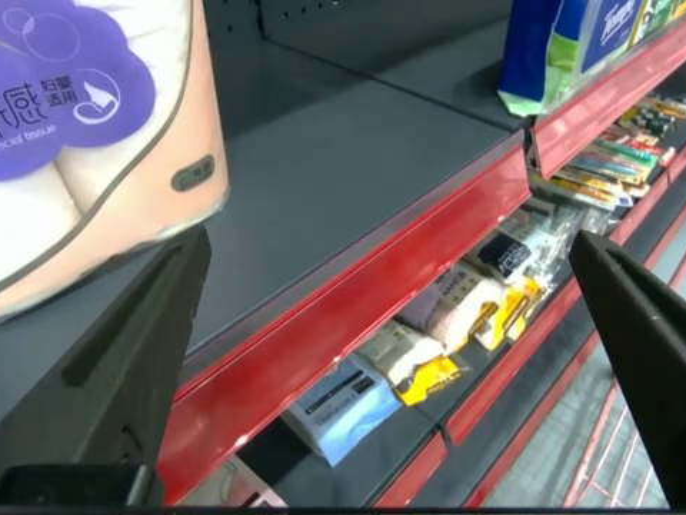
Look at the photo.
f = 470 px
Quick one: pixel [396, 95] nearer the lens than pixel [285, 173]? No
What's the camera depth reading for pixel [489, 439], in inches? It's roughly 37.6 in from the lens.
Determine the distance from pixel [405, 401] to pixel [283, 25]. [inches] My estimate is 19.0 in.
